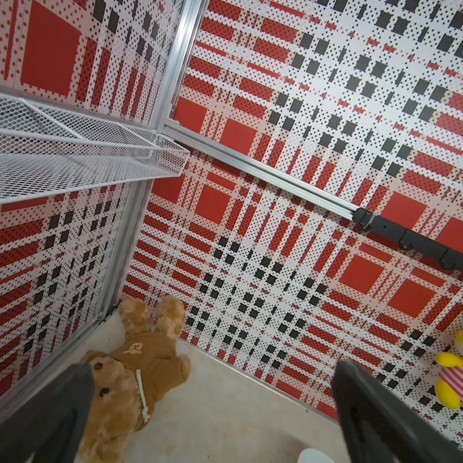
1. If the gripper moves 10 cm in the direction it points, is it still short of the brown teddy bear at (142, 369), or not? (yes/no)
yes
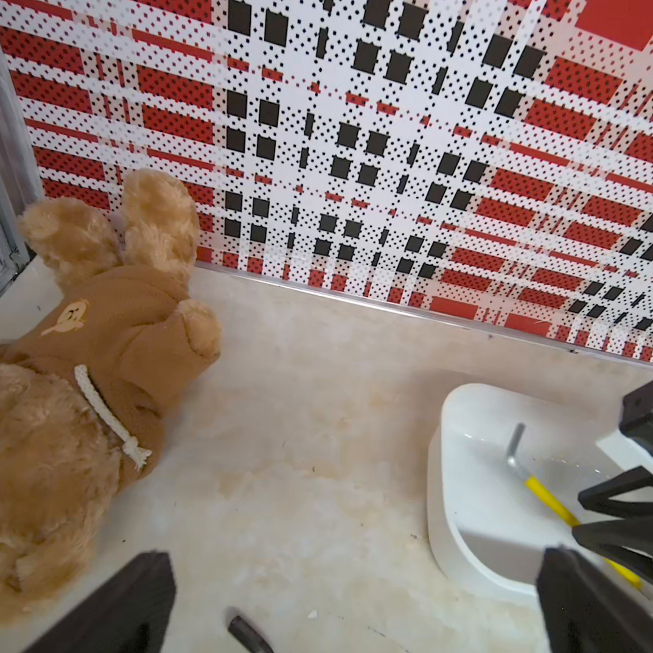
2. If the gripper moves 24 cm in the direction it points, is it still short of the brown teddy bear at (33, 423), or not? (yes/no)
no
